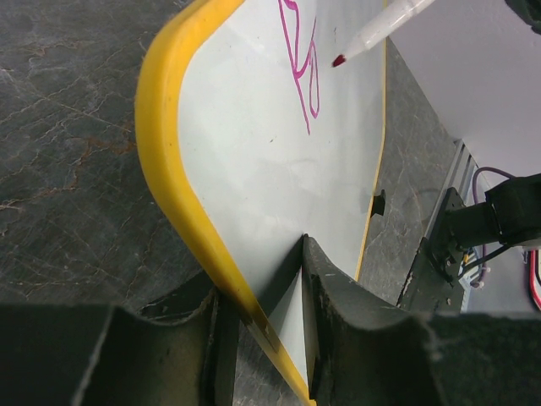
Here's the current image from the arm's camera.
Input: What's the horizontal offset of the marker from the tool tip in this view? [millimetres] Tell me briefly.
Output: 49 mm to the right, more or less.
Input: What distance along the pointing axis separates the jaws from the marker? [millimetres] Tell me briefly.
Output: 53 mm from the fingertips.
